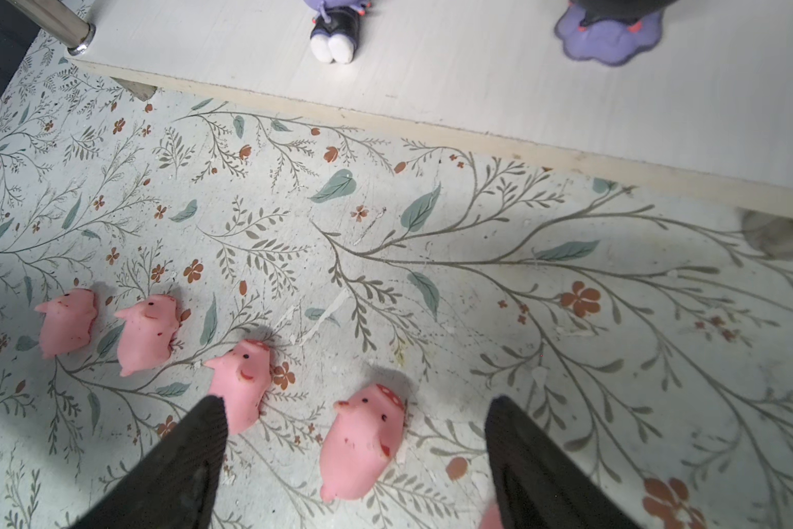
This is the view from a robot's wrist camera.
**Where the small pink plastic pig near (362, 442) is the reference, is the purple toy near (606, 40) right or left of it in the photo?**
Right.

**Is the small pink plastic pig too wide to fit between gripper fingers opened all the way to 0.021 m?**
Yes.

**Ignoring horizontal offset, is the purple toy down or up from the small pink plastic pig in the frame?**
Up.

